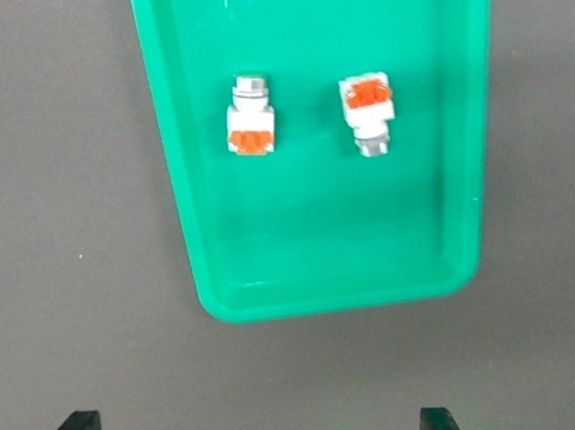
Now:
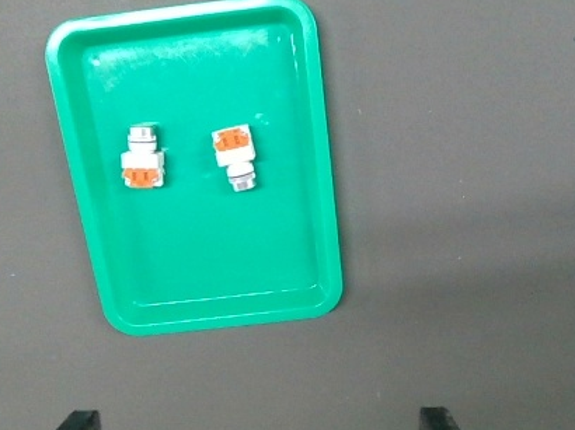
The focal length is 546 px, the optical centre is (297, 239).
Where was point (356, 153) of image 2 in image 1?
[507, 106]
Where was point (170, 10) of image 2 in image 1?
out of view
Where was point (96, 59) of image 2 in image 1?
out of view
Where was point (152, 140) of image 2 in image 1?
[263, 94]
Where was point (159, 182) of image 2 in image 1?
[271, 147]
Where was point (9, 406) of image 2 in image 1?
[81, 397]
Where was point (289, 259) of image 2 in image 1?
[414, 231]
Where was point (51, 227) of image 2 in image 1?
[128, 200]
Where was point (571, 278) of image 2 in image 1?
out of view
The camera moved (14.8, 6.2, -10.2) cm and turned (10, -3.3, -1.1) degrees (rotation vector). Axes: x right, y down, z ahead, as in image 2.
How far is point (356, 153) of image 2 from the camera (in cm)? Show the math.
Match in image 1: (507, 106)
Lens distortion: small
With the camera's turn undone = (507, 106) rotated by (-10, 3.3, 1.1) degrees = (540, 206)
Parallax in x = 540 - 356 = 184 px
Pixels from centre = 540 - 297 = 243 px
Depth = (focal length * move right - pixels from centre * move ahead) / parallax = (546 * 14.8 - 243 * (-10.2)) / 184 = (8080.8 - (-2478.6)) / 184 = 10559.4 / 184 = 57.4 cm
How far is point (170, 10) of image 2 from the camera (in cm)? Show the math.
Match in image 1: out of view, so can't triangulate
Estimated depth: about 51.9 cm
